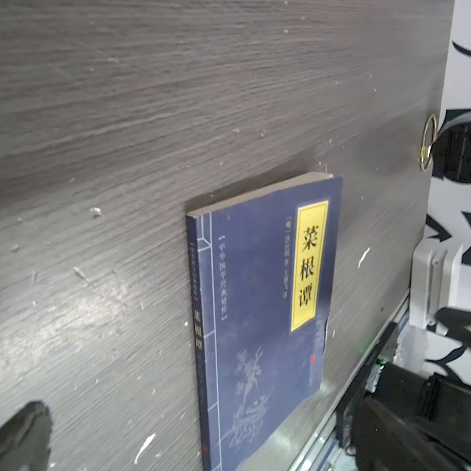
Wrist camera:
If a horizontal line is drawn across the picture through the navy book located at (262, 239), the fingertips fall below it.
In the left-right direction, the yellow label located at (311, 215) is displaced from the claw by 8cm right.
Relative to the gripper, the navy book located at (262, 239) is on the right.
